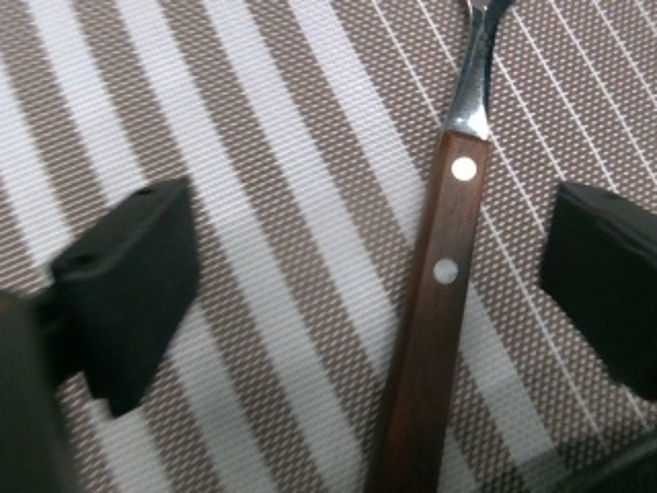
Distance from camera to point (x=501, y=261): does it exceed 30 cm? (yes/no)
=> No.
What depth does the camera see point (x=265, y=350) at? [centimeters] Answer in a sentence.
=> Relative to the camera, point (x=265, y=350) sits at a depth of 11.1 cm.
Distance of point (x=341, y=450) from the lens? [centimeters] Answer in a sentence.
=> The estimated depth of point (x=341, y=450) from the camera is 10.8 cm.
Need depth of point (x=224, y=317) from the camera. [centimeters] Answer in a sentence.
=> In this image, the depth of point (x=224, y=317) is roughly 11.2 cm.
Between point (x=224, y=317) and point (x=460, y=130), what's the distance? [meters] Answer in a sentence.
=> The real-world distance between point (x=224, y=317) and point (x=460, y=130) is approximately 0.078 m.
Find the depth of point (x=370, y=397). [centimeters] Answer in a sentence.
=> The camera sees point (x=370, y=397) at a depth of 11.0 cm.
